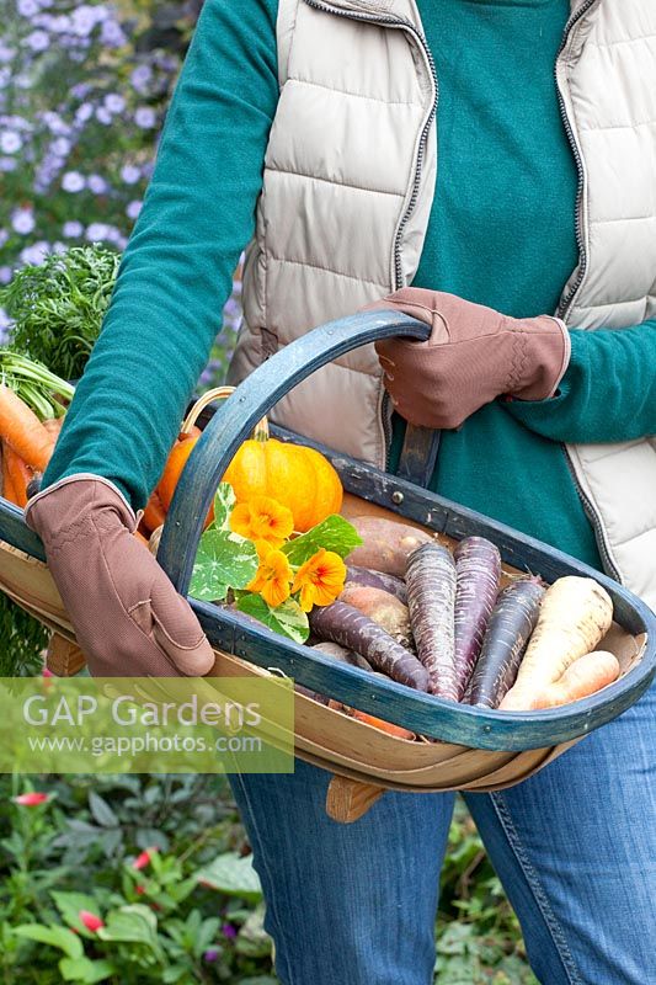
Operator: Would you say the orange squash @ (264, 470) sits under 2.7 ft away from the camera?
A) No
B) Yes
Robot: A
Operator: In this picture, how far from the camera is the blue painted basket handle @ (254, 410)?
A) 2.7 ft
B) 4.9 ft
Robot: B
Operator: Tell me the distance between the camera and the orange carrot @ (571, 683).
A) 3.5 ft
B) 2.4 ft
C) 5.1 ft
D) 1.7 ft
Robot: C
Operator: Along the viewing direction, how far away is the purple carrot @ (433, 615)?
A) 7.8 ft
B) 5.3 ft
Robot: B
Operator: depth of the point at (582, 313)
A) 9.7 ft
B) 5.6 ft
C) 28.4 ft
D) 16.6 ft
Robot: B
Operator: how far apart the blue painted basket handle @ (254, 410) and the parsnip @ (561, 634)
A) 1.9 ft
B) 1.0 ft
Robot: B
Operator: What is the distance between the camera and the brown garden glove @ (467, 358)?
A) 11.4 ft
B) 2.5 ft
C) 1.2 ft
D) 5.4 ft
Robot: D
